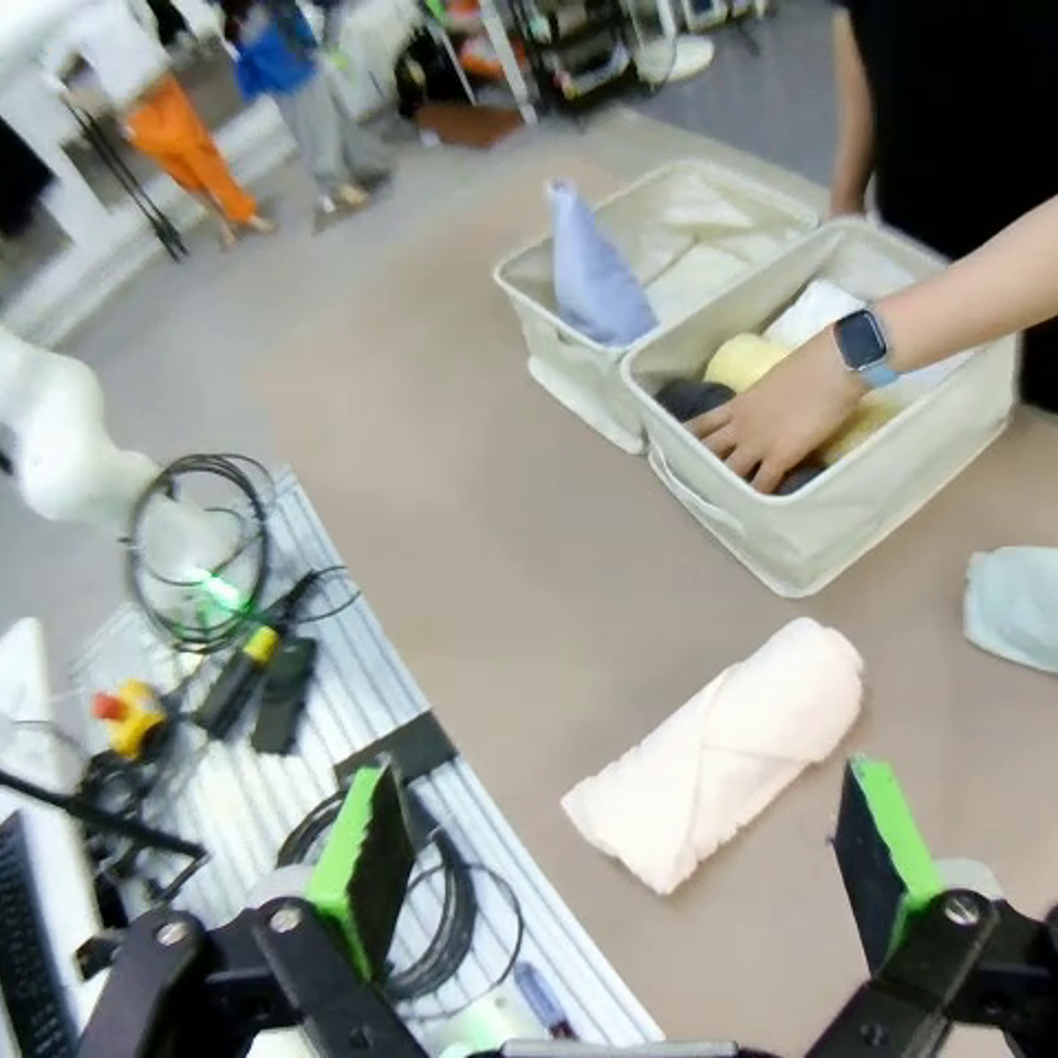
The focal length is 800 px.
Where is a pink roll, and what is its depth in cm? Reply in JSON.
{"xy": [657, 810], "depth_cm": 51.1}
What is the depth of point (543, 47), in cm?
270.1
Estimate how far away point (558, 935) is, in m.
0.680
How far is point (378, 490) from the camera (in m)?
0.843
